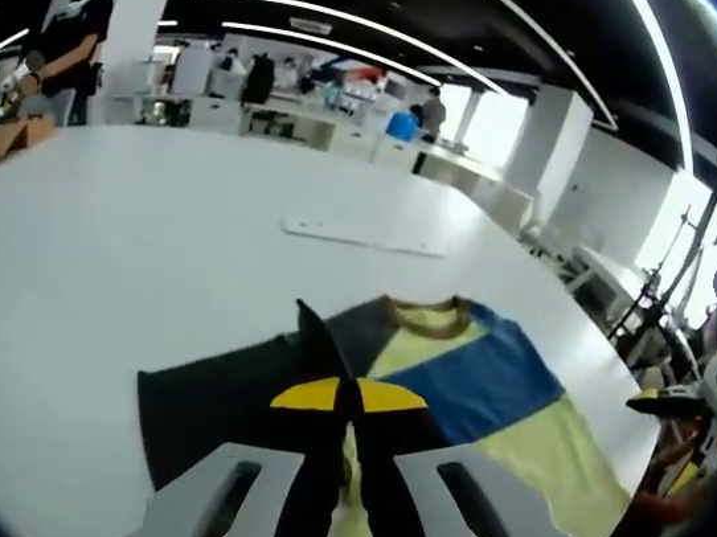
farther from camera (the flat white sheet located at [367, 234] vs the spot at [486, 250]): The spot at [486, 250].
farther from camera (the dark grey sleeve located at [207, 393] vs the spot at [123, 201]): The spot at [123, 201].
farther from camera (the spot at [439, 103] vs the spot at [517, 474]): The spot at [439, 103].
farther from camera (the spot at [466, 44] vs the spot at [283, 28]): The spot at [283, 28].
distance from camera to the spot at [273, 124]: 169 inches.
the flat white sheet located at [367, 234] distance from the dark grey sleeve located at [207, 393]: 15 inches.
